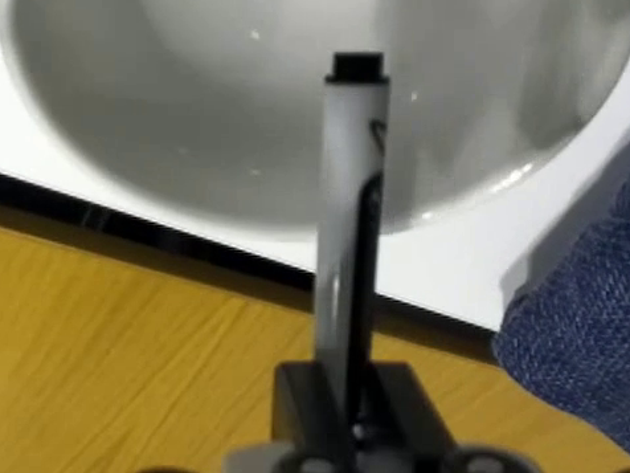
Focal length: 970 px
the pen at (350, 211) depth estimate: 15.1cm
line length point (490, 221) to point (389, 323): 8.4cm
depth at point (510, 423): 52.5cm
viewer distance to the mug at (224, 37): 26.1cm
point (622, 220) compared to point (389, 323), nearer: point (622, 220)
